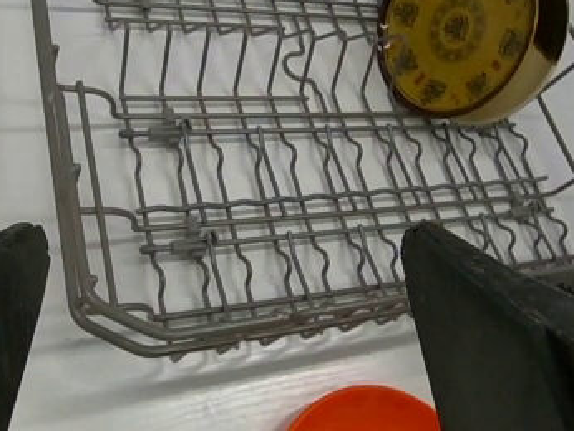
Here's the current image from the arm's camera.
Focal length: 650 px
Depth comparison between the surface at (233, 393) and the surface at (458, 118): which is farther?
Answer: surface at (458, 118)
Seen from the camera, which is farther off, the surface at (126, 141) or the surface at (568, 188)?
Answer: surface at (568, 188)
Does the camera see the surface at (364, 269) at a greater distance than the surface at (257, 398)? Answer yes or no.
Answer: yes
